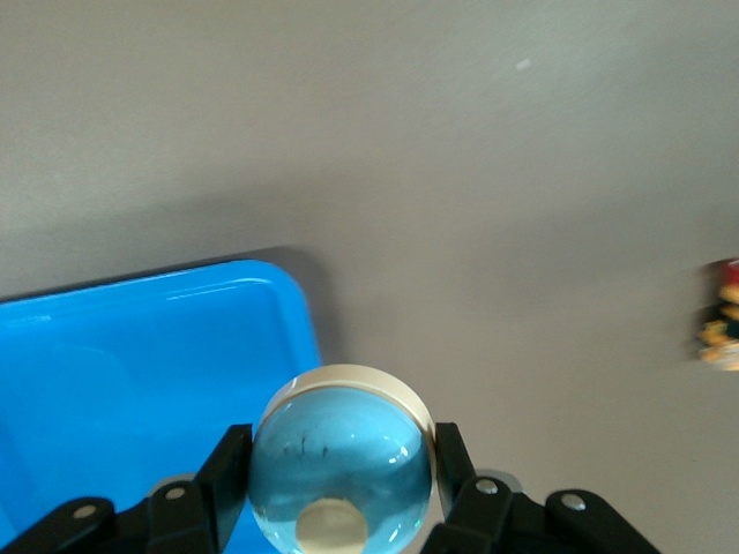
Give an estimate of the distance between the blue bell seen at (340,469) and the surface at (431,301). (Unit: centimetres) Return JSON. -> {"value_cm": 22.0}
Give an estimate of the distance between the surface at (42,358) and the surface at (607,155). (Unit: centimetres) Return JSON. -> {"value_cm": 44.3}
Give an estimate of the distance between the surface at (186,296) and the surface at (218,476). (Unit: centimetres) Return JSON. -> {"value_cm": 23.2}
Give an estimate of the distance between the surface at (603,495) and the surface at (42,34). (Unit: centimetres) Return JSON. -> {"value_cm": 54.7}
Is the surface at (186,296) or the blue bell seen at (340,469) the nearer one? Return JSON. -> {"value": "blue bell seen at (340,469)"}
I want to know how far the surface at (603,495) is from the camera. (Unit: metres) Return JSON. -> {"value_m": 0.390}
